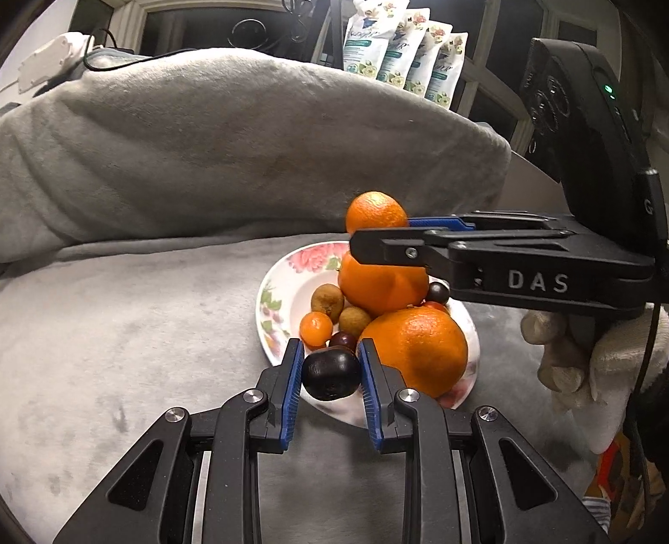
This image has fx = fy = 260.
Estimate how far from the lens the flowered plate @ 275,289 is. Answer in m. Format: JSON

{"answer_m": 0.193}

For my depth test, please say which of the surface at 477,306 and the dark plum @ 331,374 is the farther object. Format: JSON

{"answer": "surface at 477,306"}

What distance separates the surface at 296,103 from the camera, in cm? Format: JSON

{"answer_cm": 20.0}

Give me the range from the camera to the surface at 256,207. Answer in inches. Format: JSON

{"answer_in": 10.1}

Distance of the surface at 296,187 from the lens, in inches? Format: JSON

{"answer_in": 10.2}

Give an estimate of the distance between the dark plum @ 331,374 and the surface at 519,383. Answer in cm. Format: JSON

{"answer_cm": 21.0}

